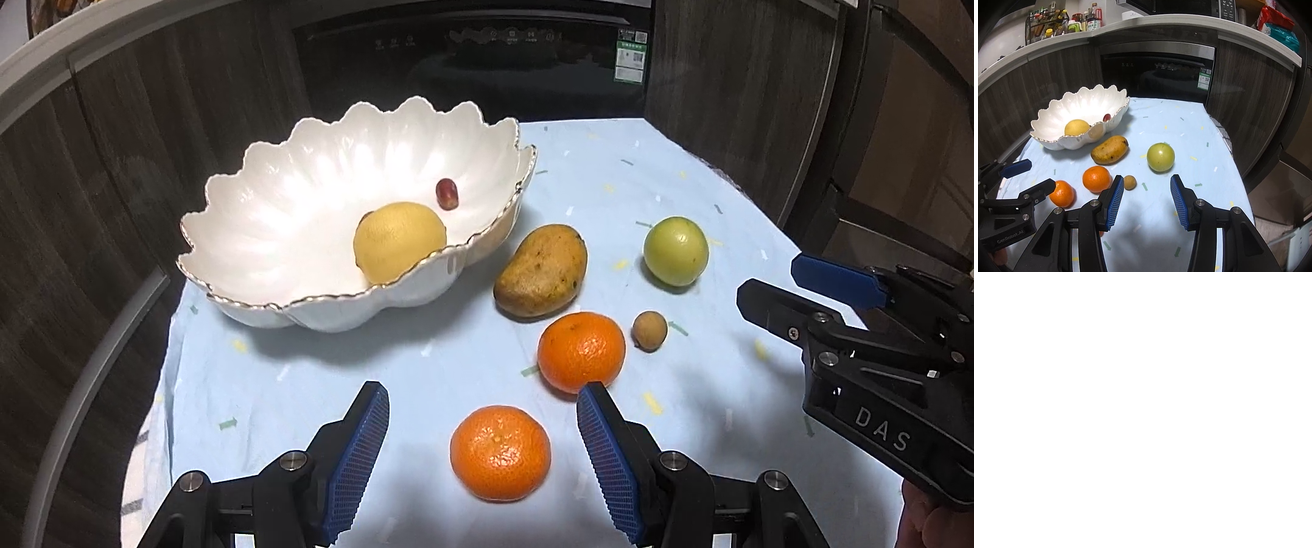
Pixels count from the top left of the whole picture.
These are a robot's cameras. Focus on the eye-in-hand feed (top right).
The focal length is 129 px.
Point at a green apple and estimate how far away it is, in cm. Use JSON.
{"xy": [1161, 157], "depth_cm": 20.0}
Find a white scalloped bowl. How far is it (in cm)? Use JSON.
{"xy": [1047, 123], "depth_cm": 29.4}
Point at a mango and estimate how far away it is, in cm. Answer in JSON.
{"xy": [1110, 152], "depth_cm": 22.3}
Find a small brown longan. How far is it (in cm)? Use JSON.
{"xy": [1129, 182], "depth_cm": 19.2}
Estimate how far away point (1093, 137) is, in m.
0.23
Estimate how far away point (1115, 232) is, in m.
0.14
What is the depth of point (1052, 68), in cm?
40.6
